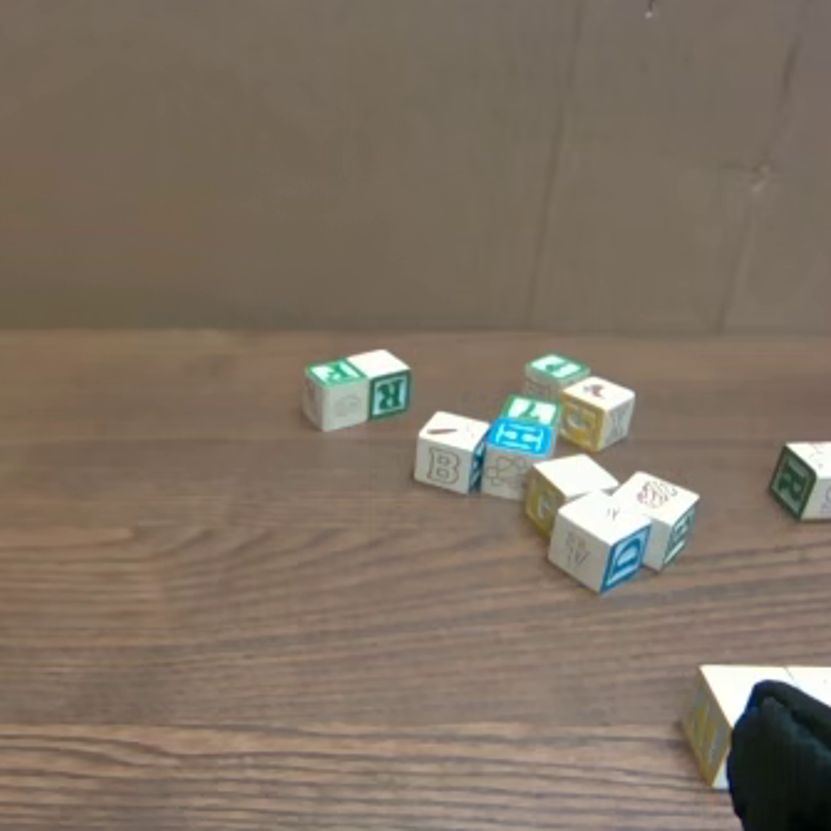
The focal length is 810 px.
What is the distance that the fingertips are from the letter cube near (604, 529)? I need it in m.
roughly 0.284 m
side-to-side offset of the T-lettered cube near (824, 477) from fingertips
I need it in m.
0.252 m to the right.
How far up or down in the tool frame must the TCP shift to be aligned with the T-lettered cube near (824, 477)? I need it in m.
You'd move 0.113 m down.
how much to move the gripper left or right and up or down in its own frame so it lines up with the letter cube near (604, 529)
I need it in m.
It's 0.130 m to the right and 0.115 m down in the gripper's frame.
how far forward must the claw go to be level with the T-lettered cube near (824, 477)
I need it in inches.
Something like 10.6 in.
